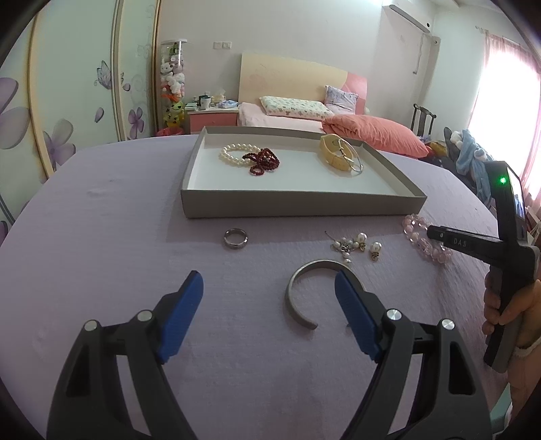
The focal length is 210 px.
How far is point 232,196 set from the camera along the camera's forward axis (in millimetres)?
192

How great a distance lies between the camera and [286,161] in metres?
0.322

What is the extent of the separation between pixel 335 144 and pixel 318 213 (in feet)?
0.659

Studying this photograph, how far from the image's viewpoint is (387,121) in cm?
123.3

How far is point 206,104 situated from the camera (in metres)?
1.649

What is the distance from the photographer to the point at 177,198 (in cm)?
22.6

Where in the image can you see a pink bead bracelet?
(424, 242)

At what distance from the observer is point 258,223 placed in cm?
21.1

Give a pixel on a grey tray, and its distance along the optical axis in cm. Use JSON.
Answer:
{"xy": [298, 203], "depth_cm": 21.0}

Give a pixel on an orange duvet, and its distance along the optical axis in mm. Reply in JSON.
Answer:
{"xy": [372, 133], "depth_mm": 1100}

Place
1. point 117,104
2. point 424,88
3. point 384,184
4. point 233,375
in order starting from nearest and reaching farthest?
point 233,375
point 384,184
point 117,104
point 424,88

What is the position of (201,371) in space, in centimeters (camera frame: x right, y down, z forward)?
(-4.4, 9.6, 10.2)

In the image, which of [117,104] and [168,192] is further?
[117,104]

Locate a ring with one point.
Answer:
[236, 238]

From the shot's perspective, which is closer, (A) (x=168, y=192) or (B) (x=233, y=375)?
(B) (x=233, y=375)

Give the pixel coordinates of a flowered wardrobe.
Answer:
[68, 84]

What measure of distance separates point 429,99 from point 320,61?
5.862 ft

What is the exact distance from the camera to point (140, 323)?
0.062m

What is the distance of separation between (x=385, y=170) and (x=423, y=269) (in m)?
0.212

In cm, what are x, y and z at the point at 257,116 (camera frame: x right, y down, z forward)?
(-10.1, -86.5, 156.5)

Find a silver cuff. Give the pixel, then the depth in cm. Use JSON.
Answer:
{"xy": [301, 298], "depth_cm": 15.4}

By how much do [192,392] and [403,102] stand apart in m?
3.386

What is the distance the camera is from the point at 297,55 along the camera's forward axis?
165.9 cm
